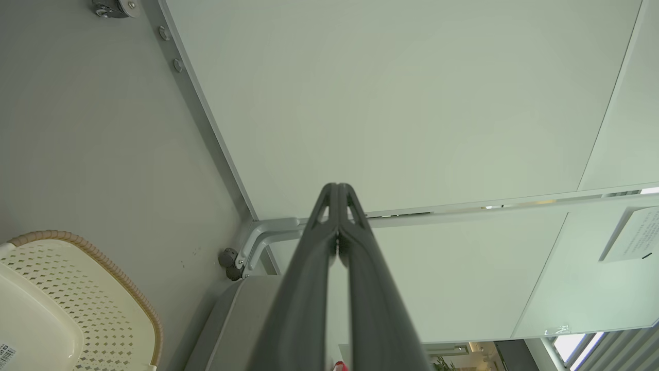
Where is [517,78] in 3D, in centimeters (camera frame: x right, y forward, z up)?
(47.9, 62.8, 25.7)

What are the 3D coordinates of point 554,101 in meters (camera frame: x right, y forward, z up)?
(0.600, 0.651, 0.207)

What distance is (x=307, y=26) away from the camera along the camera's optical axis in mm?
604

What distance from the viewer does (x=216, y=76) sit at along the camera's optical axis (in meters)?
0.68

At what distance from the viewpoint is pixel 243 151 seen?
0.81 meters

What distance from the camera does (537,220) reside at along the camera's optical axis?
0.89 metres

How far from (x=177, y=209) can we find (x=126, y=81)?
330 millimetres

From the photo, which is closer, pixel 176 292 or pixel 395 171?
pixel 176 292

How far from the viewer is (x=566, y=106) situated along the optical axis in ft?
2.15

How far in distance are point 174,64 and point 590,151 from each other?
1255 mm

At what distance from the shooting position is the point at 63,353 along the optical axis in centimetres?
37.1

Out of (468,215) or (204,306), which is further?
(468,215)

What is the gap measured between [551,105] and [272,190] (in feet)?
2.85

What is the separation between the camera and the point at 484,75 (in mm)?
635

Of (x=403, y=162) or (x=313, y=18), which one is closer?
(x=313, y=18)

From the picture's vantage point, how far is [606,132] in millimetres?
687

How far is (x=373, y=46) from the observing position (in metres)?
0.62

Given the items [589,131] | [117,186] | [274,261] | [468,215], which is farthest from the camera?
[274,261]

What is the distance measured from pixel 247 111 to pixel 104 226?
1.435 ft

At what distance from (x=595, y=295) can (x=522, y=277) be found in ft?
1.42

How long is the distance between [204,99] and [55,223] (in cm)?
45.5

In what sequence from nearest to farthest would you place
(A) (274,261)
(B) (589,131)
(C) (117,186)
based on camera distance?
(C) (117,186)
(B) (589,131)
(A) (274,261)

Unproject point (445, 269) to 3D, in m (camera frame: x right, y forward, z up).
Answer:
(0.487, 1.061, -0.383)
